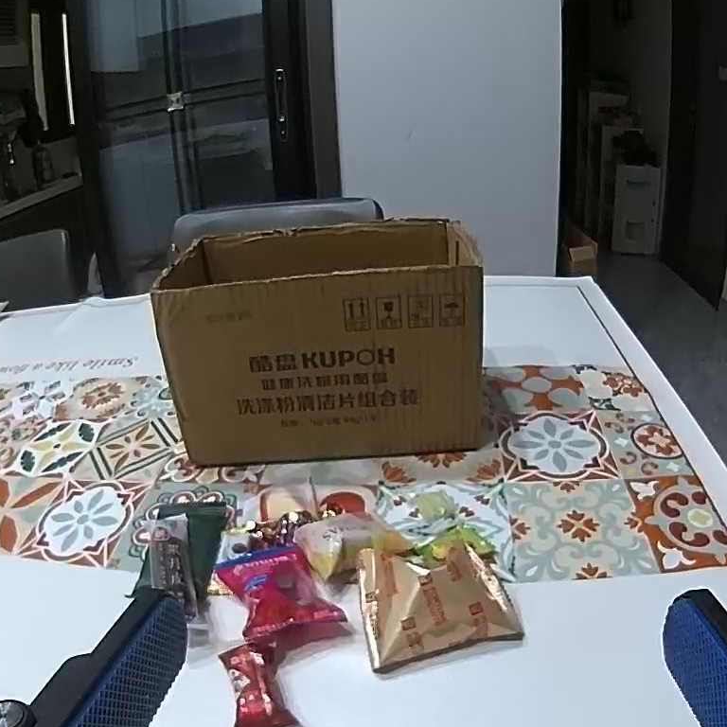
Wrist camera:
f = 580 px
| breadth of the open cardboard box at (323, 355) | 23cm |
| dist the small red packet at (258, 698) to the pink packet at (280, 594) | 6cm |
| farther from lens, the pink packet at (280, 594) or the small red packet at (258, 698) | the pink packet |
| the gold-brown packet at (432, 606) depth (from camera) | 29cm |
| the open cardboard box at (323, 355) range from camera | 39cm |
